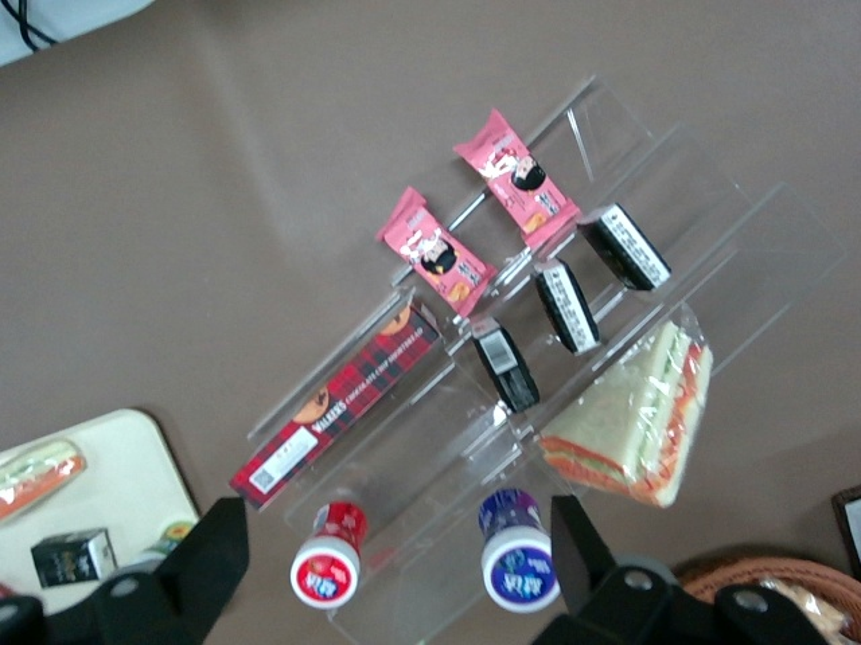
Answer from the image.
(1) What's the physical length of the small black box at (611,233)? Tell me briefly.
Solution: Best guess, 78 mm.
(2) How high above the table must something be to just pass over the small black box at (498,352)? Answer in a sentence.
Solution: It reaches 146 mm.
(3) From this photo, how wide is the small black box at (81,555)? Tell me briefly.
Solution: Just about 53 mm.
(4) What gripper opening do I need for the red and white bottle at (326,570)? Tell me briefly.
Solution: 48 mm wide.
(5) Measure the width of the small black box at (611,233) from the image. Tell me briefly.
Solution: Looks like 40 mm.
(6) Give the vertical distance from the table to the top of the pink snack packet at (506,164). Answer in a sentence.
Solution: Its top is 68 mm up.
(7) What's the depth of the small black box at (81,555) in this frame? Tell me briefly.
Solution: Estimated at 576 mm.
